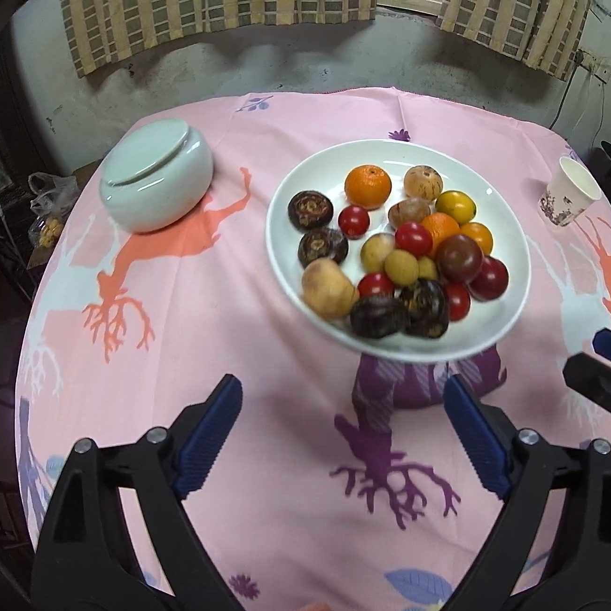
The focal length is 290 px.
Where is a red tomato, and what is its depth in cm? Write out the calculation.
Location: (413, 238)
Edge pixels: (397, 229), (432, 247)
Size in the image = √((432 − 397)² + (247 − 229)²) = 39 px
Physical size ≈ 3.2 cm
Depth = focal length × physical size ÷ size in the image = 290 × 3.2 ÷ 39 = 23.8 cm
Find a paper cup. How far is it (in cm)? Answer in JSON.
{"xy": [572, 189], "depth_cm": 24.2}
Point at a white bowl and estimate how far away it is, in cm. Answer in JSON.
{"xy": [324, 170], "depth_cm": 28.6}
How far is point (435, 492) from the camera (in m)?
0.181
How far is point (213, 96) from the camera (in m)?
0.702
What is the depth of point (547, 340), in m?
0.241
